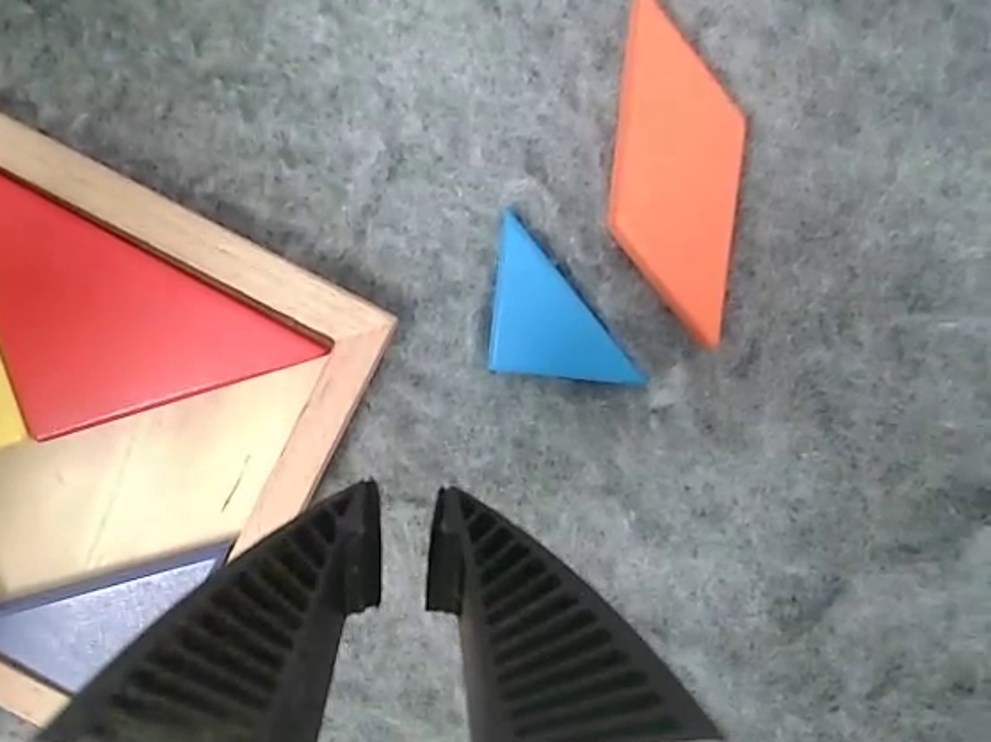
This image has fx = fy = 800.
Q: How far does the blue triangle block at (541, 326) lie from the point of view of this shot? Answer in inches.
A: about 6.7 inches
